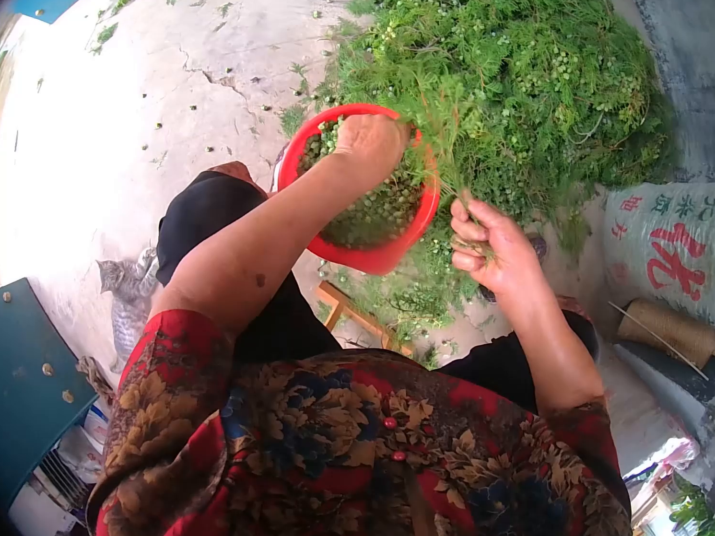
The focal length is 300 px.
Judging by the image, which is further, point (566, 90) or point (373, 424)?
point (566, 90)

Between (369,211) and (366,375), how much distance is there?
326mm

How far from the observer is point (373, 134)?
30.6 cm

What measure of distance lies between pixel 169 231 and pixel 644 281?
41.79 inches

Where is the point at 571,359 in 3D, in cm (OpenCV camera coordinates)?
(24.3, 10.8, 26.3)

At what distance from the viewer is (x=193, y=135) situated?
0.69 metres

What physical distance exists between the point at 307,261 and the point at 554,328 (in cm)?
60.4

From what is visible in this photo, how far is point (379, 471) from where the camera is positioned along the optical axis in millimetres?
177

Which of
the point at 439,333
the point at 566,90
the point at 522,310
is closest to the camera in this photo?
the point at 522,310

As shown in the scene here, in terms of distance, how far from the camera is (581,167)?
2.277ft

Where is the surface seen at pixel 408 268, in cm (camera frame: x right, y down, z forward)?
(13.4, 0.1, 76.7)

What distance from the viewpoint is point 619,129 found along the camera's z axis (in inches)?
19.08

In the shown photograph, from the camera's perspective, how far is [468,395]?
24.0 cm

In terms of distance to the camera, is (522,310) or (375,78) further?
(375,78)

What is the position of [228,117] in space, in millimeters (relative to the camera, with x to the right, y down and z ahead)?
(-361, -408, 679)

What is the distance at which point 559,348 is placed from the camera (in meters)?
0.27

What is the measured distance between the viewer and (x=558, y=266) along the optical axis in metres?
0.79

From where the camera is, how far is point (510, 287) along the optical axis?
285mm

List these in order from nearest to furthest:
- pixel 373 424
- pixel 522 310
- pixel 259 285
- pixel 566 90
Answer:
pixel 373 424 < pixel 259 285 < pixel 522 310 < pixel 566 90

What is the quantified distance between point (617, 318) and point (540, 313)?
1011 millimetres

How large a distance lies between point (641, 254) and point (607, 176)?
11.02 inches

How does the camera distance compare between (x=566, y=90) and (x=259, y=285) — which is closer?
(x=259, y=285)

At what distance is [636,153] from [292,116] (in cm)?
107.2
